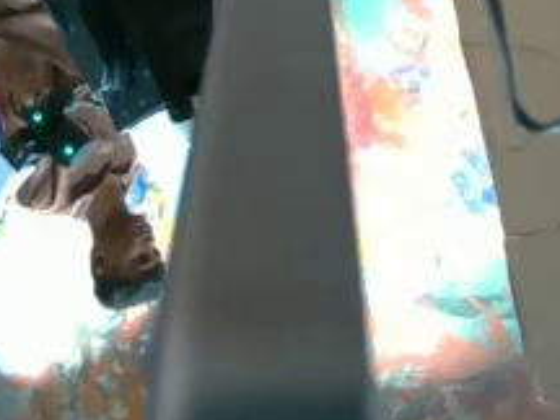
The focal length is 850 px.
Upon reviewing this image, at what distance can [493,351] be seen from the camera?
259.5cm

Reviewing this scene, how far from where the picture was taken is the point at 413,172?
2.51 meters

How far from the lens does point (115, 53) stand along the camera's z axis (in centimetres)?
39.5

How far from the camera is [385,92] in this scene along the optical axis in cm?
245.6

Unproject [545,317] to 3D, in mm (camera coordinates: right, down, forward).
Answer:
(300, 119, 963)

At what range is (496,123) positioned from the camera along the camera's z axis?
0.91 m

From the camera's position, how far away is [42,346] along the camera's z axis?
3.34m

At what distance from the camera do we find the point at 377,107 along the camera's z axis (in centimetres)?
248.8

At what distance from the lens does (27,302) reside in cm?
329.5

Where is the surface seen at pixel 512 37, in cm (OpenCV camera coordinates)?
(24.3, -18.1, 86.7)

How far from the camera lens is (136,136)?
0.41m

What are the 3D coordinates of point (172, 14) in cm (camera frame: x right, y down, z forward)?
(-5.1, -9.4, 39.4)
